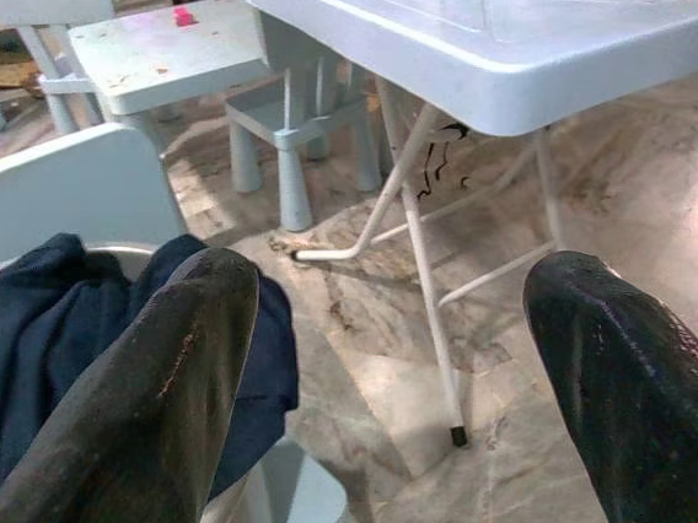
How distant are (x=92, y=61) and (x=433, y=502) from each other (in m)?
1.114

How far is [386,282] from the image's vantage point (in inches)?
45.55

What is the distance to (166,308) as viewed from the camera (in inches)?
2.86

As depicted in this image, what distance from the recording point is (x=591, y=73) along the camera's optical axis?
0.291 m

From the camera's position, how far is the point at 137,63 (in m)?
1.061

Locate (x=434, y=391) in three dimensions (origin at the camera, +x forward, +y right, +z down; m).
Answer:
(0.956, 0.163, 0.248)

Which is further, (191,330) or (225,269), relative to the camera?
(225,269)

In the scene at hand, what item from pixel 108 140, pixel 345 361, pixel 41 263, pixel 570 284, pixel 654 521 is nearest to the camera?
pixel 654 521

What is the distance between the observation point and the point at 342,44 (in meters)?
0.433

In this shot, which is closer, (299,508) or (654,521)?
(654,521)

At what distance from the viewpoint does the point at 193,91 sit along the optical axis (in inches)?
40.31

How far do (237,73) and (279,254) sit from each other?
0.435 meters

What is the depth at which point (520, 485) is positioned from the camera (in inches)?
32.82

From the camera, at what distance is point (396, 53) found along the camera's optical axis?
0.364m

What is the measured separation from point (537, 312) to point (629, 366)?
0.031 meters

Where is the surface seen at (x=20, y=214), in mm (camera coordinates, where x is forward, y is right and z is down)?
(442, -291, -42)

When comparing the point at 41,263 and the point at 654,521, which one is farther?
the point at 41,263

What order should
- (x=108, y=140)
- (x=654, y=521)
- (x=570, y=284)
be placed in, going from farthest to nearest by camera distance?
1. (x=108, y=140)
2. (x=570, y=284)
3. (x=654, y=521)

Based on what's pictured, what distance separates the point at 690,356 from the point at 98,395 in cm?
7.4

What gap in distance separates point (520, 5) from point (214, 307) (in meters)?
0.385

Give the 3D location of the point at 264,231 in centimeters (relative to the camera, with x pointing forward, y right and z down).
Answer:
(130.8, -22.1, -8.0)

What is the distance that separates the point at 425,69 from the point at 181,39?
998 millimetres

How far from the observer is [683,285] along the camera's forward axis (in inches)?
43.82
